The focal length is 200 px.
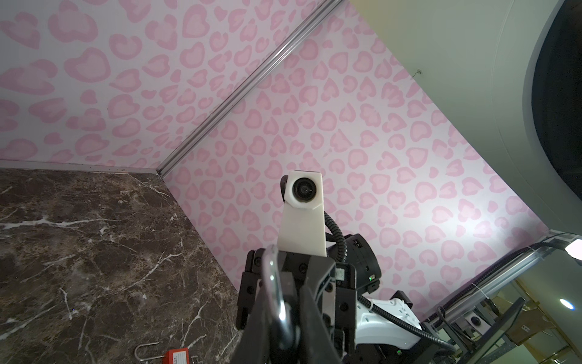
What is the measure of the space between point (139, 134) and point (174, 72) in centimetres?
21.4

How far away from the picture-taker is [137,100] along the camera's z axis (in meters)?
0.53

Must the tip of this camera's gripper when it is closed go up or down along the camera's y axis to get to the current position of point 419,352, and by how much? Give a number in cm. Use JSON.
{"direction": "down", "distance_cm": 20.6}

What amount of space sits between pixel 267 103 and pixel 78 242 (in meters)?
0.65

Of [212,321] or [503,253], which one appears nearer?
[212,321]

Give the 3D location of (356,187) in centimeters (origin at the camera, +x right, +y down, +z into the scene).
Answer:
(27.1, 2.0, 75.1)

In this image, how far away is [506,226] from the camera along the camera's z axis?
68.1cm

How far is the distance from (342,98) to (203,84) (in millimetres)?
482

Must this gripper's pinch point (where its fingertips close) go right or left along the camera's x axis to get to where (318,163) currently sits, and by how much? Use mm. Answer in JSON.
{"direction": "right", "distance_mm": 133}

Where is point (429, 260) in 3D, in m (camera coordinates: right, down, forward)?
(0.517, 0.259, 0.718)

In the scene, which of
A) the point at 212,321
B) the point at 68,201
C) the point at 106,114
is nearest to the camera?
the point at 68,201

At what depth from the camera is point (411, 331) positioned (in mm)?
327

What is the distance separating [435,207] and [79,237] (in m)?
1.00

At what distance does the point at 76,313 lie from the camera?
1.142 feet

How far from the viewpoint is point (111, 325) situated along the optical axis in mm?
377

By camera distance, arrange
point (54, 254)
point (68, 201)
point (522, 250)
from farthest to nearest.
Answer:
point (522, 250)
point (68, 201)
point (54, 254)

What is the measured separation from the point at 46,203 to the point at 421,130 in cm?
103.8

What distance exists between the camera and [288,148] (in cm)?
78.0

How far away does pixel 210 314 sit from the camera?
0.57 m

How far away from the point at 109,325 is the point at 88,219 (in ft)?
0.74

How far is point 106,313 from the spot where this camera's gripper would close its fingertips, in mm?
474

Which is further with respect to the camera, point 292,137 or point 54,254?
point 292,137

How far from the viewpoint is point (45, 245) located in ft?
1.22

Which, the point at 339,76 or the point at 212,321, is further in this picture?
the point at 339,76

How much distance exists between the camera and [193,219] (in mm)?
840

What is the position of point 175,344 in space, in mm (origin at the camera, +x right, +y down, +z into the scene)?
(-237, 334, 447)

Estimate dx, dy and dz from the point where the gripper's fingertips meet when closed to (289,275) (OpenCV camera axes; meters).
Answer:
(0.004, -0.004, 0.015)
